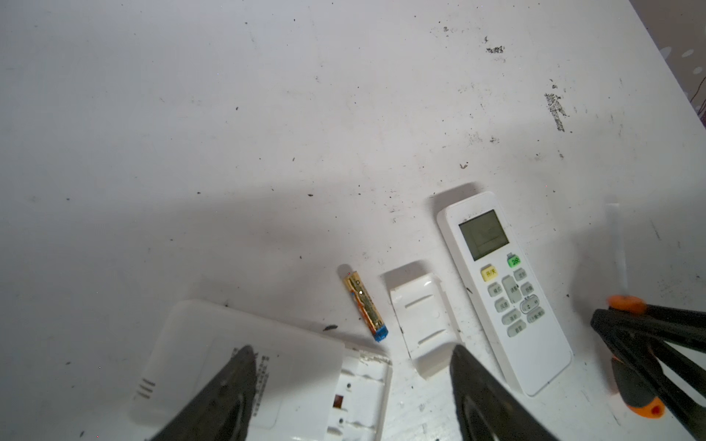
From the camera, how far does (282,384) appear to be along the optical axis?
12.7 cm

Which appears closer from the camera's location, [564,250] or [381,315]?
[381,315]

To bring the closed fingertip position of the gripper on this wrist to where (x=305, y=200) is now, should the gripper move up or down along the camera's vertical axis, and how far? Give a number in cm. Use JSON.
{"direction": "up", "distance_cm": 6.0}

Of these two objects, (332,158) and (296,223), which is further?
(332,158)

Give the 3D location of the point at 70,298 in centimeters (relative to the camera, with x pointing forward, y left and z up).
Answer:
(12.8, 14.5, -4.1)

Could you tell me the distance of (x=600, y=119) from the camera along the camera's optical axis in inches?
11.50

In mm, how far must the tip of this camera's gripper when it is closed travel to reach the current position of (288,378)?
55

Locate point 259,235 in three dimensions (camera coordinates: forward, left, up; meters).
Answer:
(0.160, 0.059, -0.012)

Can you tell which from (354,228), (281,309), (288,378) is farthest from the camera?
(354,228)

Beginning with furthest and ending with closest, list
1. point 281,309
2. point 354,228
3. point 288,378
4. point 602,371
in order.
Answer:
point 602,371
point 354,228
point 281,309
point 288,378

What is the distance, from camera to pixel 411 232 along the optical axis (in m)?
0.188

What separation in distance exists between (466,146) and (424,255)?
108 mm

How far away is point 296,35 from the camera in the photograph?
21.0 cm

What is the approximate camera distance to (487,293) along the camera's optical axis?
17.4cm

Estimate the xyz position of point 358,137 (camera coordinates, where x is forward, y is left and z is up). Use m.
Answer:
(0.199, -0.006, 0.058)

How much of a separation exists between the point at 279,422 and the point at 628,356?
0.235 metres

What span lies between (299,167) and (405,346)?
0.449 ft

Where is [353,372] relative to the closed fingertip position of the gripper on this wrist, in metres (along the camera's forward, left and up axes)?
(0.055, -0.002, -0.037)

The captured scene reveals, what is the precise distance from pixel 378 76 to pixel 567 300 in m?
0.243

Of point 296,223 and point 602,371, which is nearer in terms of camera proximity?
point 296,223

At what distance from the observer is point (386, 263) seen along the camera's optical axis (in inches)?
6.96

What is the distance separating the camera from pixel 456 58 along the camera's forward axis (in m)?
0.255

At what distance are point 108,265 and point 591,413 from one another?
0.340 meters

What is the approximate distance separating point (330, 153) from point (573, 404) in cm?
25.4

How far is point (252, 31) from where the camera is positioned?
20.0 cm

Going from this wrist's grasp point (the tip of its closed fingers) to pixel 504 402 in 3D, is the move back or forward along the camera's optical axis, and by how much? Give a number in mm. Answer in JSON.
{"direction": "back", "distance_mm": 27}

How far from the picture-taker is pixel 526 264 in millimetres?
189
